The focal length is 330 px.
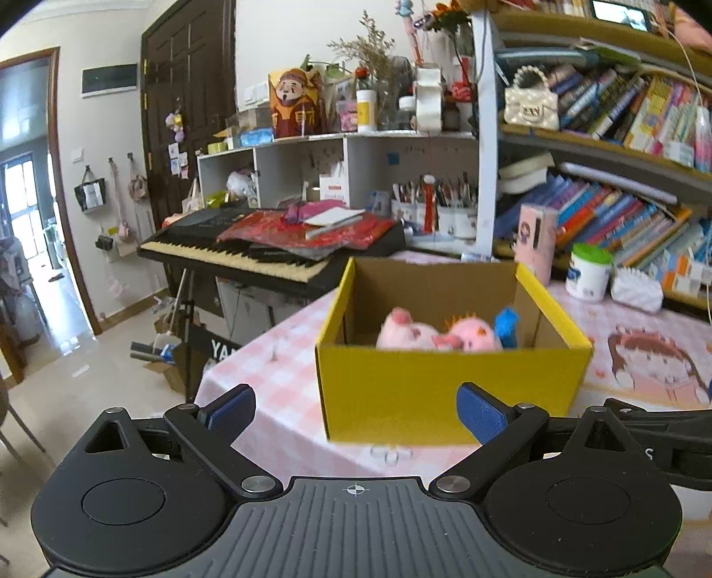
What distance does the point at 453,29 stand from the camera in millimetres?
655

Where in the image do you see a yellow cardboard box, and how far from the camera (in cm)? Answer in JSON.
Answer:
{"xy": [449, 391], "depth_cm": 26.0}

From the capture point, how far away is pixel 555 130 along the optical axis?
20.79 inches

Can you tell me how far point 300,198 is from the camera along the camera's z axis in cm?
120.4

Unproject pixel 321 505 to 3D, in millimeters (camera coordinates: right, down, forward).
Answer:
(-7, 37, 54)

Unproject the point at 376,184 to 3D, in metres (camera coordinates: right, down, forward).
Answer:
(0.060, -0.392, 1.011)

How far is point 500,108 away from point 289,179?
0.85 m

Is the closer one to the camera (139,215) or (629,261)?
(629,261)

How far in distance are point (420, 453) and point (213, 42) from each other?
1947 mm

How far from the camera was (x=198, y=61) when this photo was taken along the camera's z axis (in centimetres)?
130.5

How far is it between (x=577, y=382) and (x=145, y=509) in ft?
1.02

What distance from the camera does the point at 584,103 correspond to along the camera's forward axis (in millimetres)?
492

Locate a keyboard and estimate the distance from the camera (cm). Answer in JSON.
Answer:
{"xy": [249, 258], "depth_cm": 77.7}

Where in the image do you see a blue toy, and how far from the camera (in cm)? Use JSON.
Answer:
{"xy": [507, 327], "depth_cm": 33.2}

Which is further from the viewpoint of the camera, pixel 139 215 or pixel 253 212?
pixel 139 215

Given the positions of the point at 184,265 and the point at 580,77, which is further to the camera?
the point at 184,265

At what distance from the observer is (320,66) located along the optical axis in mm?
980

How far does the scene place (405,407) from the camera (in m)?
0.27

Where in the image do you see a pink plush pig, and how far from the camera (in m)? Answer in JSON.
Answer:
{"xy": [406, 334], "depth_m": 0.309}

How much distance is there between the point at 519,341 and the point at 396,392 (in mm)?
236

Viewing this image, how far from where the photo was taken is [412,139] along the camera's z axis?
0.98 metres

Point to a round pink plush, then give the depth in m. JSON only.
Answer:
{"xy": [473, 334], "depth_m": 0.322}
